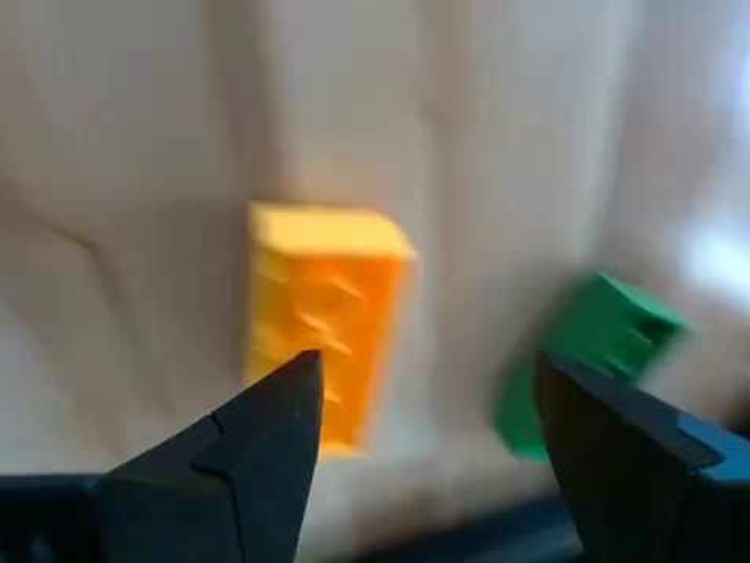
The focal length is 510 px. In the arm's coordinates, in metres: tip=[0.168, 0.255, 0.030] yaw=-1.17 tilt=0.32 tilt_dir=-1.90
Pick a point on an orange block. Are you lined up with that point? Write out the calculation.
Orange block: pixel (322, 319)
Where the gripper would land: (407, 314)
Gap right in the picture ≈ -0.021 m
Gap up in the picture ≈ 0.002 m
Picture right, in the arm's axes = (cos(yaw), sin(yaw)) = (cos(-1.17), sin(-1.17)) = (0.390, -0.921)
Picture up, in the arm's axes = (-sin(yaw), cos(yaw)) = (0.921, 0.390)
Move = gap right · picture right + gap up · picture up = -0.021 · (0.390, -0.921) + 0.002 · (0.921, 0.390) = (-0.006, 0.020) m
Goal = tip + move = (0.168, 0.255) + (-0.006, 0.020) = (0.162, 0.275) m
Distance to move = √((-0.006)² + 0.020²) = 0.021 m
Lined up (within 0.02 m)? 0.021 ≥ 0.02, so no
